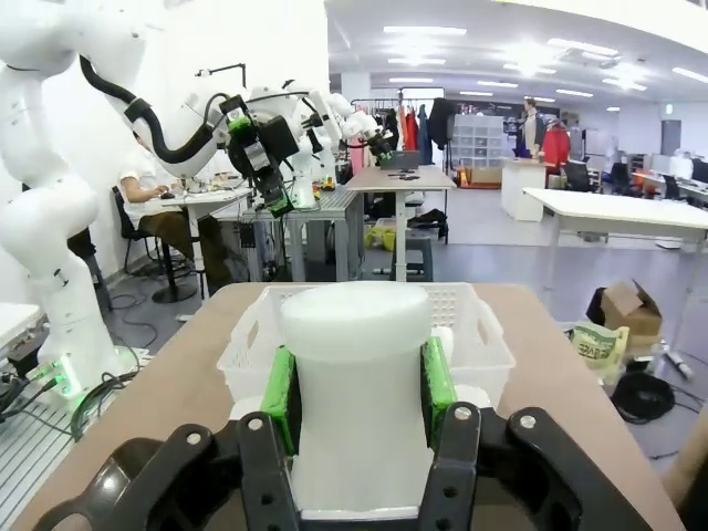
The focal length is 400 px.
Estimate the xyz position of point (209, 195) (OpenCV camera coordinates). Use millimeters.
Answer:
(-836, -465, 2178)

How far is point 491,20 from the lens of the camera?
13.785 feet

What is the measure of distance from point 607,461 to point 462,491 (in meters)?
0.337

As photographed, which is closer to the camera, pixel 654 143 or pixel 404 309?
pixel 404 309

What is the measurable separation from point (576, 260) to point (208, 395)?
3.919m

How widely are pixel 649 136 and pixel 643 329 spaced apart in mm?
5907

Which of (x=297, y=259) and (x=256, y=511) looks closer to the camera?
(x=256, y=511)

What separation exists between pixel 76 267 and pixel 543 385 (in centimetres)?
74.2

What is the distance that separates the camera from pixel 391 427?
0.425 ft

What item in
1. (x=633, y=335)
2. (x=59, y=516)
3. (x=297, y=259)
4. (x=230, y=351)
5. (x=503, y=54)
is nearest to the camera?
(x=59, y=516)

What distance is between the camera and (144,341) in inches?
87.62

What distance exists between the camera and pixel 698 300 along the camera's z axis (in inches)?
96.53

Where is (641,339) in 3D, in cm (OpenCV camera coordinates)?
(139.0, 30.5, 159.2)

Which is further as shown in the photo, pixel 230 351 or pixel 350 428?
pixel 230 351

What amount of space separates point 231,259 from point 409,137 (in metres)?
2.027

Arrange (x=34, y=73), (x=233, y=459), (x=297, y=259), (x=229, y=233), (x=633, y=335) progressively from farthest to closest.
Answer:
(x=229, y=233) → (x=297, y=259) → (x=633, y=335) → (x=34, y=73) → (x=233, y=459)

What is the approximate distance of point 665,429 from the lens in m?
1.300

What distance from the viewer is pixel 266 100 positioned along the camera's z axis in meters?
0.512

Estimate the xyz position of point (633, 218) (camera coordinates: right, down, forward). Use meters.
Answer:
(1.154, -0.240, 1.377)

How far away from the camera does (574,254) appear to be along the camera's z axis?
368.8 cm

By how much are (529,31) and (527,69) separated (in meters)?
0.994

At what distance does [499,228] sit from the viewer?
14.976ft

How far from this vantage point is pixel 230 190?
2305mm
